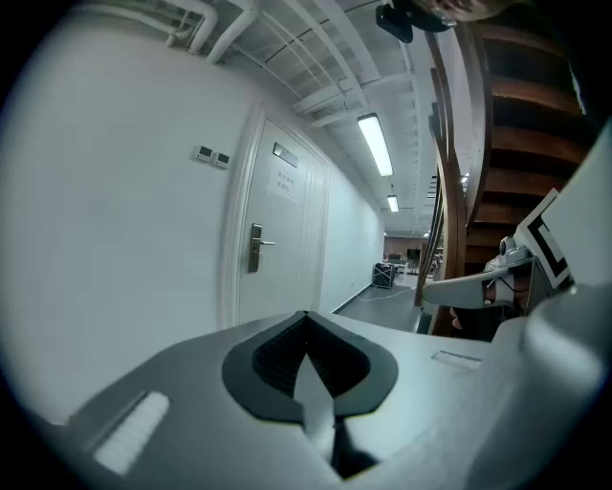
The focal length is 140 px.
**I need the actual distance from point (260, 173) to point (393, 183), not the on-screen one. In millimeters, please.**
3045 mm.

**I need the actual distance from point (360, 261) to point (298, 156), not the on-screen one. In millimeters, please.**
2350 mm.

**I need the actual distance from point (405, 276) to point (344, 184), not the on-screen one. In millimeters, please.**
4060 mm.

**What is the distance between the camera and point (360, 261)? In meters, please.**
2.860 m.

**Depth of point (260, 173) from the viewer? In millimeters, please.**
923 mm.

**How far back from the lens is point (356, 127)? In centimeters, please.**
150.1 cm.

